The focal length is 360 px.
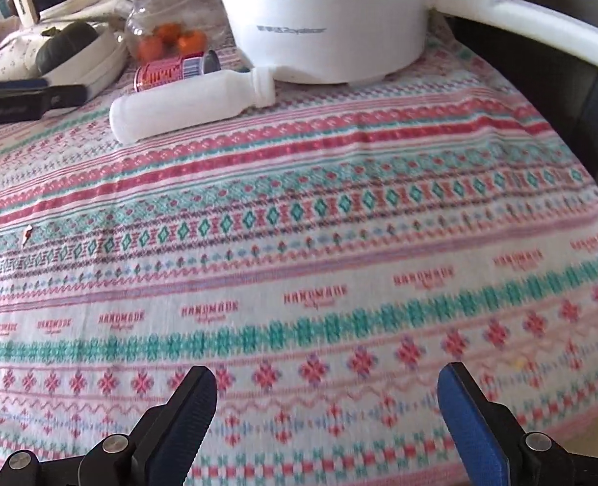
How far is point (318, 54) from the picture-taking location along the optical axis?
307mm

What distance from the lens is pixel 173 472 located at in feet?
0.198

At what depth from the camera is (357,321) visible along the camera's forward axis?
8.63 inches

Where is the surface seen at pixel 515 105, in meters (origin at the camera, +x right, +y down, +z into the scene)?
(0.224, -0.150, 0.319)

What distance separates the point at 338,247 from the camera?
9.87 inches

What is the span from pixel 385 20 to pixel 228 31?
242 mm

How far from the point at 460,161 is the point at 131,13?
45.0 cm

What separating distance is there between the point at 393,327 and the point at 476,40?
62.7 centimetres

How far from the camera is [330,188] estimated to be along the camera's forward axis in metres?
0.280

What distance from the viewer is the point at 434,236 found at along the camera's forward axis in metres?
0.243

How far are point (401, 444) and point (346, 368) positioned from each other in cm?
5.6

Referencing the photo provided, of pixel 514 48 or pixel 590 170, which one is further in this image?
pixel 514 48

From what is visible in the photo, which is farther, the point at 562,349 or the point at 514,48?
the point at 514,48

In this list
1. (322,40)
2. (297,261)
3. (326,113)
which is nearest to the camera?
(297,261)

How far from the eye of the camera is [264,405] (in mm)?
199

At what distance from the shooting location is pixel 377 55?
1.026ft

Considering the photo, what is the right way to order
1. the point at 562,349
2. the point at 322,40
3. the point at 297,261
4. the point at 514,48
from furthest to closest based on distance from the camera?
1. the point at 514,48
2. the point at 322,40
3. the point at 297,261
4. the point at 562,349

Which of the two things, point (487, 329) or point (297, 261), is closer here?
point (487, 329)

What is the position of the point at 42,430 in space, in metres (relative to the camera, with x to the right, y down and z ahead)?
(-0.197, 0.133, 0.198)

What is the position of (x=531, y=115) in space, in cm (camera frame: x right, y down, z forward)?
(23.4, -13.7, 30.7)

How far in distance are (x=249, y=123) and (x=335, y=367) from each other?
240 mm

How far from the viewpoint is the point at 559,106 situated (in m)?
0.377

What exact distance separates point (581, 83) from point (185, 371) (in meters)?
0.511
